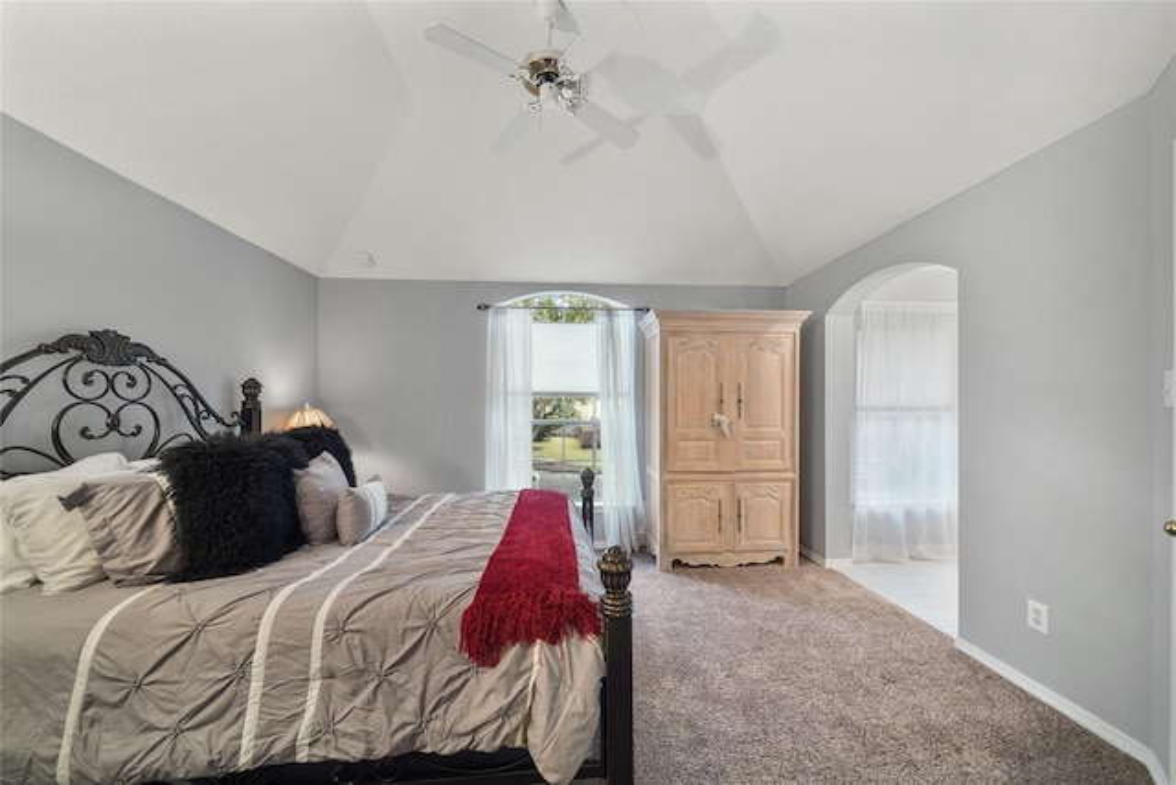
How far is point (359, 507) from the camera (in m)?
2.068
